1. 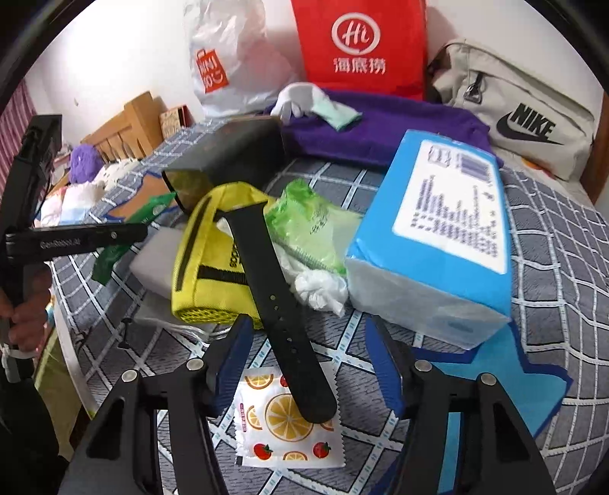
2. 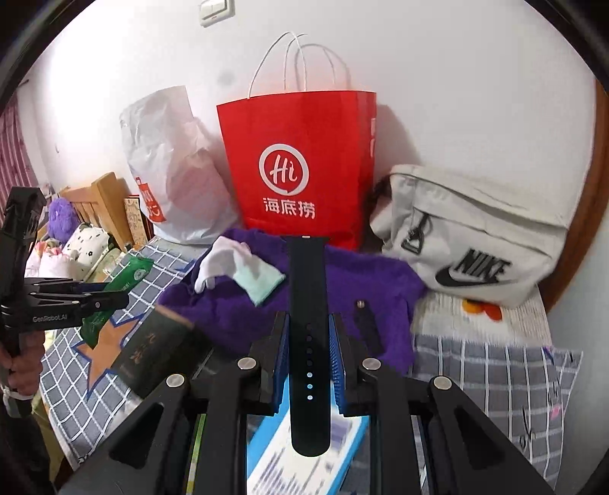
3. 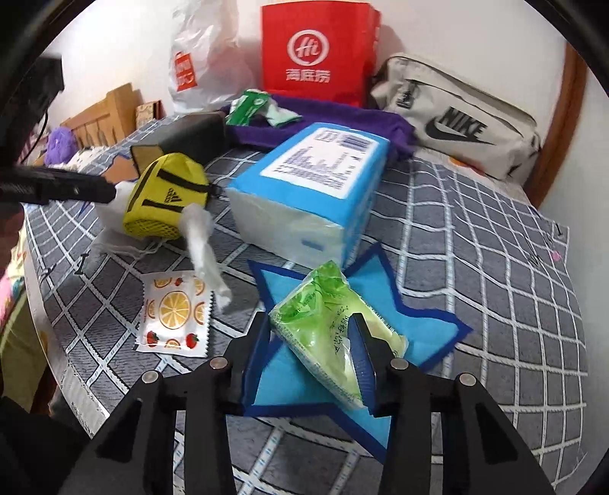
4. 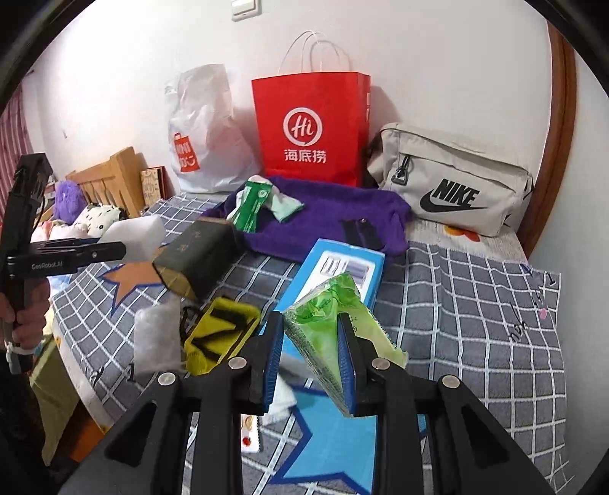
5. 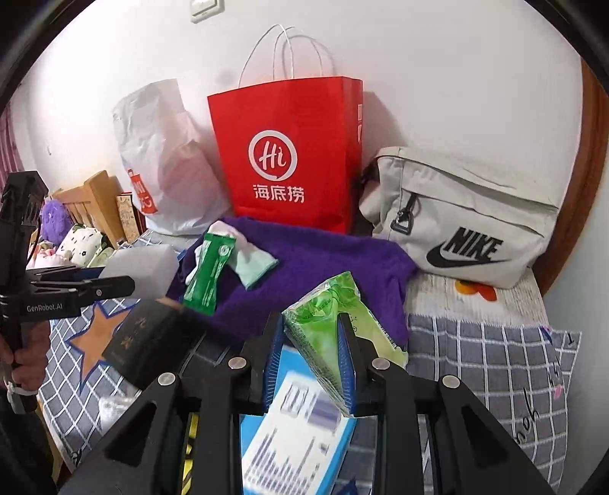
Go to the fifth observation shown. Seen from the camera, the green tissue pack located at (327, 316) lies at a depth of 0.13 metres.
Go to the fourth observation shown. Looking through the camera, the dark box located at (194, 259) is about 0.28 metres away.
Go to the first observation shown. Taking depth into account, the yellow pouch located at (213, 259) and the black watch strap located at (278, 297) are 0.05 metres apart.
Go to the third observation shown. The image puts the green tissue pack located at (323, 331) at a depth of 0.11 metres.
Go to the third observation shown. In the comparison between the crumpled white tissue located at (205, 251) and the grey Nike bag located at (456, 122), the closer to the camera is the crumpled white tissue.
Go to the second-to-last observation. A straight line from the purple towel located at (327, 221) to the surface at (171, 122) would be 0.43 metres long.
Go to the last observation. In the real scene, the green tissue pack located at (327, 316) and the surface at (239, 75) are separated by 0.48 metres, point to point.
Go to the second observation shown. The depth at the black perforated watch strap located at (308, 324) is 0.11 metres.
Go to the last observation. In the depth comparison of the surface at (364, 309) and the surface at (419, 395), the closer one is the surface at (419, 395).
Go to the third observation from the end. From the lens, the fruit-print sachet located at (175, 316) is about 0.14 metres away.
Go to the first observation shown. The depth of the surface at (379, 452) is 0.09 metres.
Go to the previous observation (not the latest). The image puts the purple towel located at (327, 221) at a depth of 0.43 metres.
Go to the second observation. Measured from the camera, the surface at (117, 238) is 0.79 metres away.
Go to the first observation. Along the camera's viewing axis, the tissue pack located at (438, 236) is 0.10 metres out.
